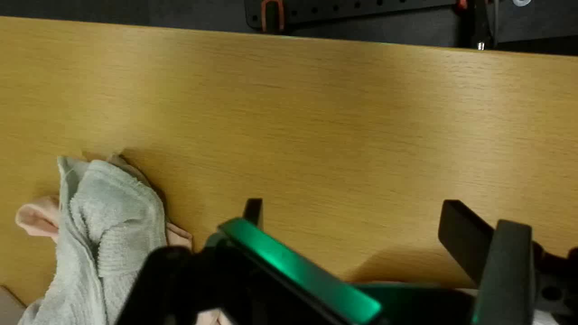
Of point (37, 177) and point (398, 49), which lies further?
point (37, 177)

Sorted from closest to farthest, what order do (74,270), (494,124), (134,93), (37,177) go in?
(494,124) → (74,270) → (134,93) → (37,177)

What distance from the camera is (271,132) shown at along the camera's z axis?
35.0cm

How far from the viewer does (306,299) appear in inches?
3.12

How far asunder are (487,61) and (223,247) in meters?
0.293

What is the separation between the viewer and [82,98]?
39.0 centimetres

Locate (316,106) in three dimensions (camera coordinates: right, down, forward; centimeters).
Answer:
(2.7, -5.8, 33.4)

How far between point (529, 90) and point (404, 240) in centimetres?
17.9

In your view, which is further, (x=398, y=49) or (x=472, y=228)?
(x=398, y=49)

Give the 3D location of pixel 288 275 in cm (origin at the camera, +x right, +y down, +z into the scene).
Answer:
(0.0, 2.9, 8.6)

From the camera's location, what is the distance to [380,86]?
0.317 metres

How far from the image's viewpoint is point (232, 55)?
0.341 metres

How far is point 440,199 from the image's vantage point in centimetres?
32.8

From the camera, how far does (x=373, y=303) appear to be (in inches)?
2.89

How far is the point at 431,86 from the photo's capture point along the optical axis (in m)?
0.307

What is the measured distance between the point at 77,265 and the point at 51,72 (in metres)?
0.229

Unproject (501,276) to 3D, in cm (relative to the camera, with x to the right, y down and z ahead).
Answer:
(5.6, 3.0, 8.9)

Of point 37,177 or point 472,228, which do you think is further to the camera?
point 37,177

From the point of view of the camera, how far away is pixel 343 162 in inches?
13.41

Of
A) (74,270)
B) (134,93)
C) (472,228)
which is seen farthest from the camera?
(134,93)

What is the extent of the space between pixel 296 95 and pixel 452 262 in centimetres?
23.4

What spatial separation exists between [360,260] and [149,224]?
232mm

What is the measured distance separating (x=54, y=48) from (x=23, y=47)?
4.5 cm
